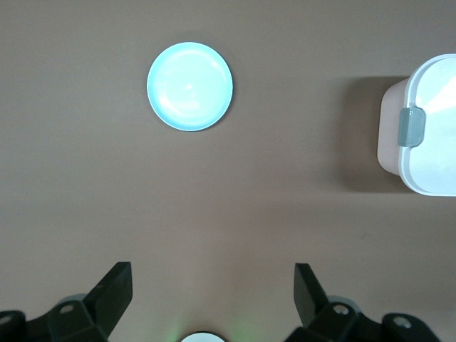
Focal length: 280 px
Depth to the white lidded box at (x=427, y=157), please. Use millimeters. About 468 mm
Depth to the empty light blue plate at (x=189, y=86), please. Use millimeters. About 605 mm
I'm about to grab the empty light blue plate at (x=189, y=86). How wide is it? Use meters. About 0.186 m
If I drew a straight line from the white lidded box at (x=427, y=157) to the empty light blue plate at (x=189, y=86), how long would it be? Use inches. About 18.8 in
